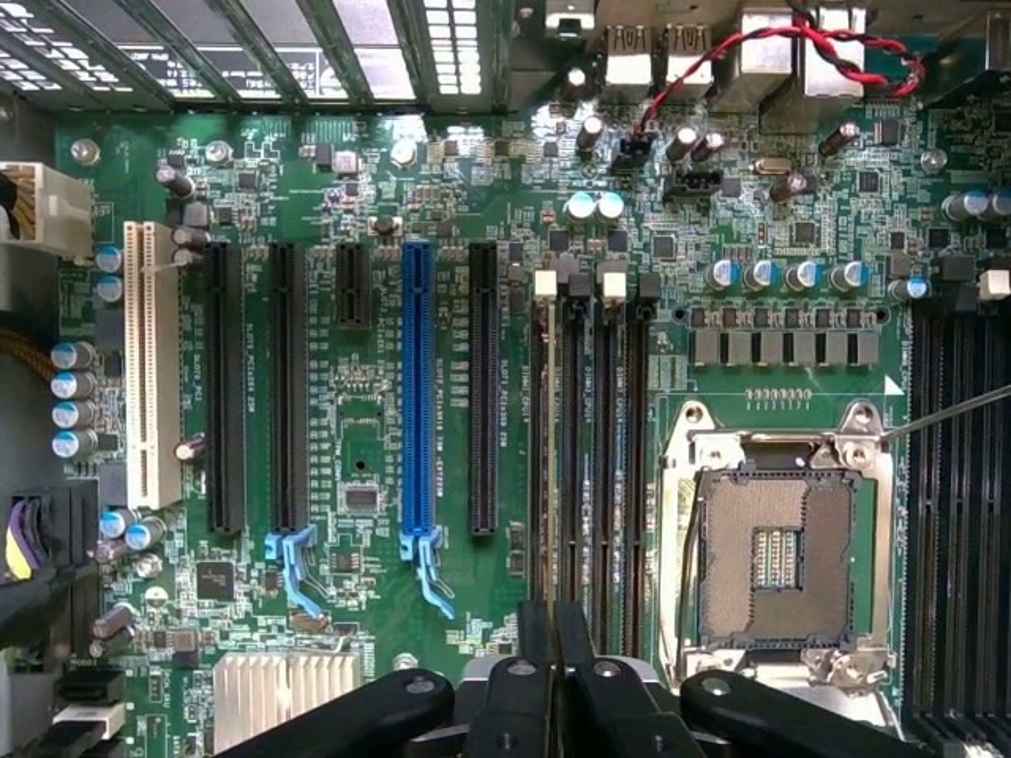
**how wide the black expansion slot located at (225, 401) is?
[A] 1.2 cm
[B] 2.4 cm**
[A] 1.2 cm

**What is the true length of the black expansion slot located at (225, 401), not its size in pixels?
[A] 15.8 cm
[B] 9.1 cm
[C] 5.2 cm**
[B] 9.1 cm

